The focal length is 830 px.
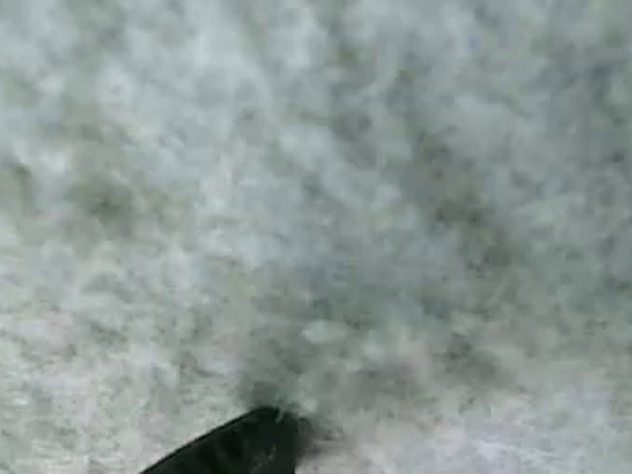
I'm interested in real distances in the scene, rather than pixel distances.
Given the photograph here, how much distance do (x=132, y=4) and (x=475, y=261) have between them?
1.61 inches

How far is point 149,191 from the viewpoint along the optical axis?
8.5cm

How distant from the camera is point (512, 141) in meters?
0.075

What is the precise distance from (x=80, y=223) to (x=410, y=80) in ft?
0.129

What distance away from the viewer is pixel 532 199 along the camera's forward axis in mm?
79

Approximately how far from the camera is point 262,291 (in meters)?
0.093

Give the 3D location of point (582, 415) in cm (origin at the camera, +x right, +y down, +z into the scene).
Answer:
(3.2, 2.2, 10.0)

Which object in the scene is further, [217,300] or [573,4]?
[217,300]

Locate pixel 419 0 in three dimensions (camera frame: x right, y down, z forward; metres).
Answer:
(0.008, -0.019, 0.068)

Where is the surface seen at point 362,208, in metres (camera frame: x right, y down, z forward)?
(0.005, -0.003, 0.083)

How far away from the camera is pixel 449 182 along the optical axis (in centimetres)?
7.9

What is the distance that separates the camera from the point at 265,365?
10.2cm

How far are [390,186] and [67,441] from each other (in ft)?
0.218

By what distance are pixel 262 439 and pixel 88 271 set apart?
1.19 inches

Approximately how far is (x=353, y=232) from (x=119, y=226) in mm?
25

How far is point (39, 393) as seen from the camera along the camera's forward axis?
0.112 meters

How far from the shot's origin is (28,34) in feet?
0.247

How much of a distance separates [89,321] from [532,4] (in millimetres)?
63

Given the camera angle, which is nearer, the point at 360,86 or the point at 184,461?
the point at 360,86

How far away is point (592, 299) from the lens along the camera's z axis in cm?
8.7

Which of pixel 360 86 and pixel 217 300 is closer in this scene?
pixel 360 86
